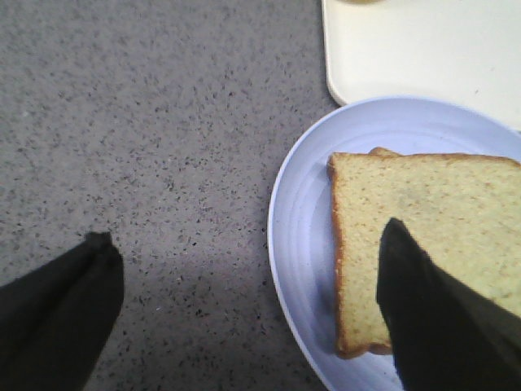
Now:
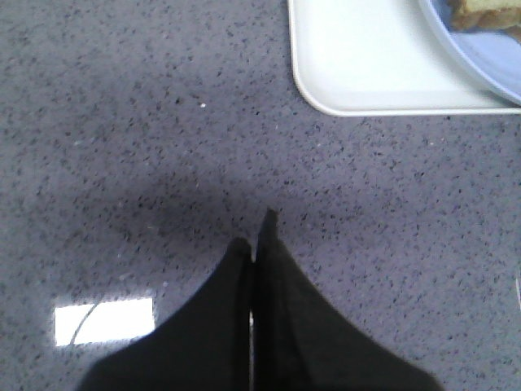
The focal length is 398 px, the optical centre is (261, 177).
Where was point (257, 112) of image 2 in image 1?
[295, 108]
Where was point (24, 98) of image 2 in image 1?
[108, 74]
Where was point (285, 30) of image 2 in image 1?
[321, 58]
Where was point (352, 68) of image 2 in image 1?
[377, 87]
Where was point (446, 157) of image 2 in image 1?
hidden
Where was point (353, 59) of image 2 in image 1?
[378, 82]
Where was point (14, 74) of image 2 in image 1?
[104, 59]
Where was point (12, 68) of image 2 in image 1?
[104, 54]
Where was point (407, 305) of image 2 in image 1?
hidden
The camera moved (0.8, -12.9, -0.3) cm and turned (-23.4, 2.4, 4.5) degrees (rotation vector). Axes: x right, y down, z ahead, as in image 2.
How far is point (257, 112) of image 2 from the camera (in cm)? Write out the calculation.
In image 1: (295, 108)
Lens distortion: small
With the camera's turn undone = (295, 108) rotated by (23.4, -2.4, -4.5) degrees = (269, -86)
Disparity in y = -86 − 112 = -198 px
Pixels from centre = -86 − 177 = -263 px
Depth = (focal length × move down − pixels from centre × move ahead) / disparity = (398 × (-12.9) − (-263) × (-0.3)) / (-198) = (-5134.2 − 78.9) / (-198) = -5213.1 / (-198) = 26.3 cm
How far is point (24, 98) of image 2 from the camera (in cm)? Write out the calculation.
In image 1: (108, 74)
Lens distortion: small
With the camera's turn undone = (108, 74) rotated by (23.4, -2.4, -4.5) degrees = (35, -119)
Disparity in y = -119 − 98 = -217 px
Pixels from centre = -119 − 177 = -296 px
Depth = (focal length × move down − pixels from centre × move ahead) / disparity = (398 × (-12.9) − (-296) × (-0.3)) / (-217) = (-5134.2 − 88.8) / (-217) = -5223 / (-217) = 24.1 cm
